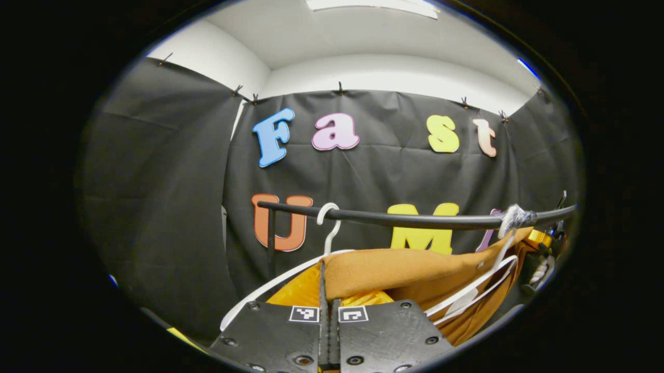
So how far is the black metal rail at 415,220 from the mustard-brown cloth garment at 394,269? (in meters) A rough figure will do. Leave out the unit. -> 0.07
For this image, determine the depth of the mustard-brown cloth garment at 394,269. (in meters) A rough figure will do. Leave out the unit. -> 0.11
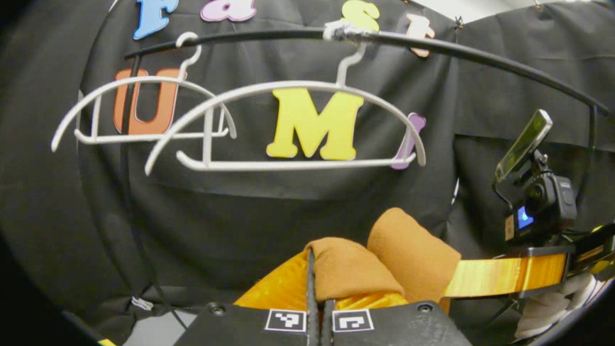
So how far is the brown garment at 367,259 from the point at 388,41? (in meters) A rough figure will do. Leave out the unit. -> 0.23
For this image, determine the depth of the point at 288,298. (in meters) A rough figure will do. Leave out the unit. -> 0.09
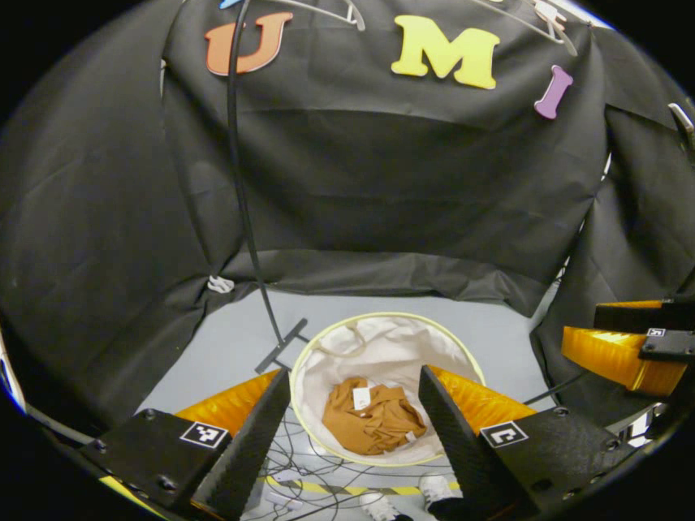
So how far is the grey floor at 230,345 from the point at 382,264? (in meters) A rough figure will do. Leave out the unit. -> 0.75
For this image, determine the depth of the point at 280,331. (in meters) A rough figure will do. Leave out the unit. -> 1.07
